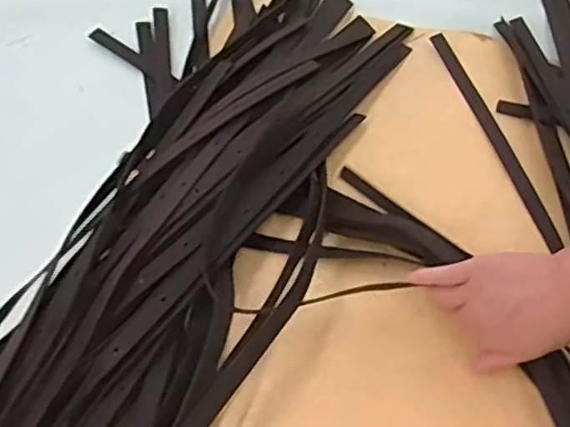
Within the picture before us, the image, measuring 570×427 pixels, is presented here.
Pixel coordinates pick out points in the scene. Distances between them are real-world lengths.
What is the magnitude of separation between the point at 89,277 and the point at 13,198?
0.543 ft

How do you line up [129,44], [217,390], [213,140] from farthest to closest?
[129,44], [213,140], [217,390]

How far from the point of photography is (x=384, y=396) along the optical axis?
50.7cm

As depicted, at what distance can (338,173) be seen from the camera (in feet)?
1.976

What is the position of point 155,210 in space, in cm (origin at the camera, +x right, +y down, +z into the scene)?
(-10.3, -0.2, 57.7)

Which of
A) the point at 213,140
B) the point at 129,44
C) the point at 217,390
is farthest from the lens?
the point at 129,44

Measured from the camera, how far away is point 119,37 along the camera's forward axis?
2.432 feet

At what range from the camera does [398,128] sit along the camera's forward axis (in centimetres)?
62.8

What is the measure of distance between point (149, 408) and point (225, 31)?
1.341ft

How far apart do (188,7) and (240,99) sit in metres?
0.184

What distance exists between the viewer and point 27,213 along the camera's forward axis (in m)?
0.671

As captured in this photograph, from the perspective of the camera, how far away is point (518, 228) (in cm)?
55.0

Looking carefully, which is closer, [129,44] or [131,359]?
[131,359]

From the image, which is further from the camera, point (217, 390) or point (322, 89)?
point (322, 89)

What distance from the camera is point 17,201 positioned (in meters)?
0.676

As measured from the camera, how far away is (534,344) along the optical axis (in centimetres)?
41.7

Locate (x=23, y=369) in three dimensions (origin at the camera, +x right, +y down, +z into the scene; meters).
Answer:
(-0.186, 0.117, 0.530)

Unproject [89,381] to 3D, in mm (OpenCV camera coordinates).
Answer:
(-140, 128, 524)

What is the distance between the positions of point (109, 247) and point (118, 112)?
19.1 cm

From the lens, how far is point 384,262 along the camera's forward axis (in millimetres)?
545

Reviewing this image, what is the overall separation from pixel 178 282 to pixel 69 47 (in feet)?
1.112

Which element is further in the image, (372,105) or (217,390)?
(372,105)

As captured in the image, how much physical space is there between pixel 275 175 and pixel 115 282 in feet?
0.518
